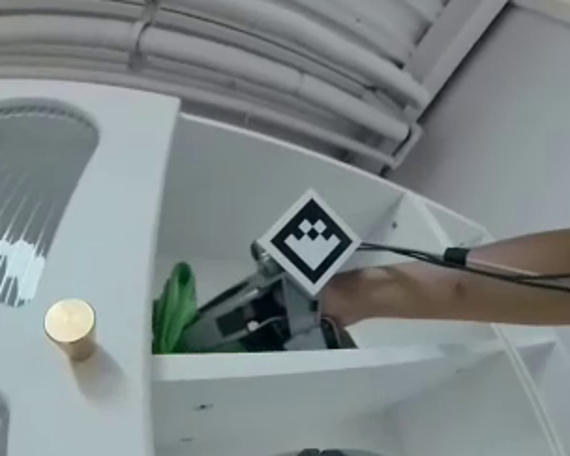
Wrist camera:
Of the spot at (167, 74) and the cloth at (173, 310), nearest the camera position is the cloth at (173, 310).
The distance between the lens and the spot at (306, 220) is 0.230 metres.
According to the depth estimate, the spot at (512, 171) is 0.897 metres from the camera.
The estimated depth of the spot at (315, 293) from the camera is 0.225 metres.
